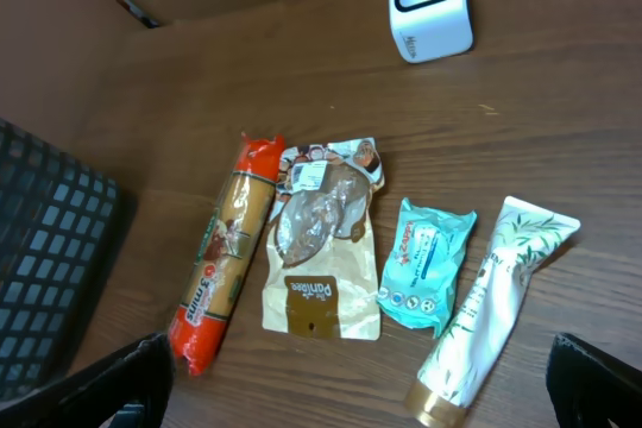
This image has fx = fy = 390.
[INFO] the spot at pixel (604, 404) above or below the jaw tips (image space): below
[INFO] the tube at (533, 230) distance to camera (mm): 322
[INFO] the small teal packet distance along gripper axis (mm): 228
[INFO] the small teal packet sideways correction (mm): right: 53
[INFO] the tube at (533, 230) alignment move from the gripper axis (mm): right: 144 / down: 76
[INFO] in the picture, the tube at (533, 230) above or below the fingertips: above
